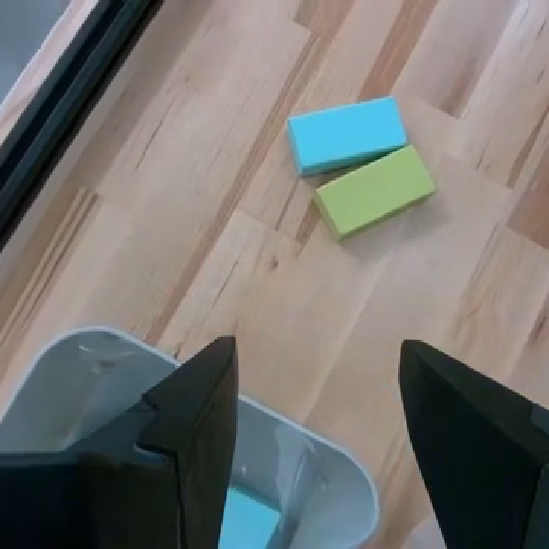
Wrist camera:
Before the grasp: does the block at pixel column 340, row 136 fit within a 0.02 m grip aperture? No
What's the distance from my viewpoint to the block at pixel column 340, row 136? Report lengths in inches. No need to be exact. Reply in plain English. In this image, the depth of the block at pixel column 340, row 136 is roughly 11 in.
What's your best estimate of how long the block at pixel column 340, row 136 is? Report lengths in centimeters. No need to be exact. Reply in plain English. Measured end to end, the block at pixel column 340, row 136 is approximately 6 cm.
